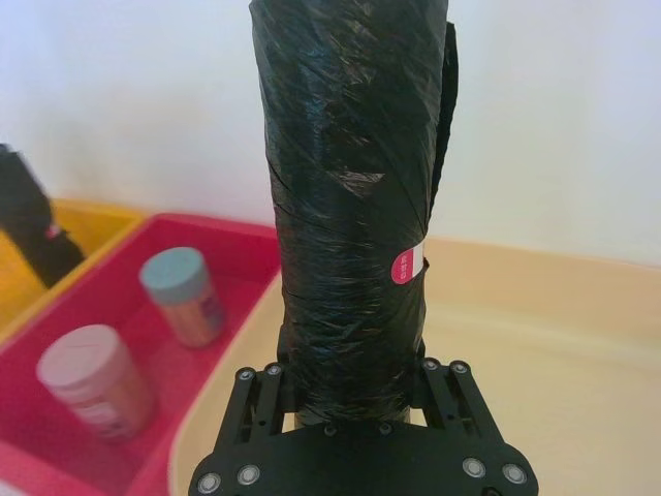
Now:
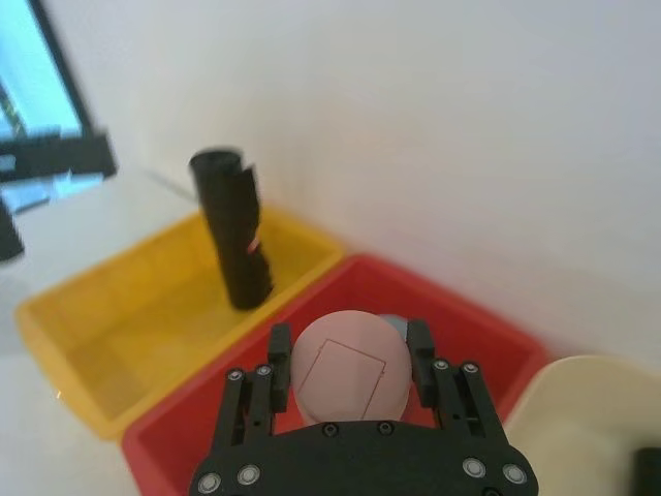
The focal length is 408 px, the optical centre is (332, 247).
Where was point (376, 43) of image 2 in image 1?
[138, 57]
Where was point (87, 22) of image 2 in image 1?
out of view
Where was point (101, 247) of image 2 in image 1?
out of view
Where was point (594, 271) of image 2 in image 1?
hidden
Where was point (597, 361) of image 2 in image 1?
hidden
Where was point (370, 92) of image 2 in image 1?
[149, 98]
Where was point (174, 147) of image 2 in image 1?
out of view
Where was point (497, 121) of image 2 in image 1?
[239, 97]
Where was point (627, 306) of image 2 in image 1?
hidden
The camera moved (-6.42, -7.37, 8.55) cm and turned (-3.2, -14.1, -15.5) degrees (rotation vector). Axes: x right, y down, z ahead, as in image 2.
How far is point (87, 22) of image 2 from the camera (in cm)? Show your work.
Same point in image 1: out of view, so can't triangulate
Depth by eye ≈ 59.5 cm
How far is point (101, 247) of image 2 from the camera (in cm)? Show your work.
Same point in image 1: out of view, so can't triangulate
Depth by eye ≈ 49.0 cm
